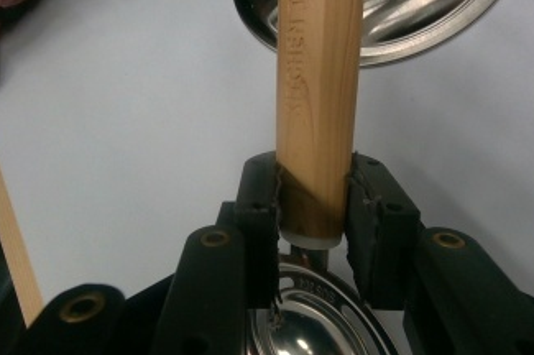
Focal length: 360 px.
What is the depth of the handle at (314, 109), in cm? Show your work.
True span ~ 2.0 cm
Edges: (276, 109), (353, 110)
Span in the image = sqrt((353 - 276)**2 + (110 - 109)**2) = 77 px
Distance from the camera = focal length * true span / span in the image = 360 * 2.0 / 77 = 9.4 cm
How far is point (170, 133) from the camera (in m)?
0.191
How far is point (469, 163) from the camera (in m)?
0.142
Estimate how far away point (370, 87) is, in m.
0.164
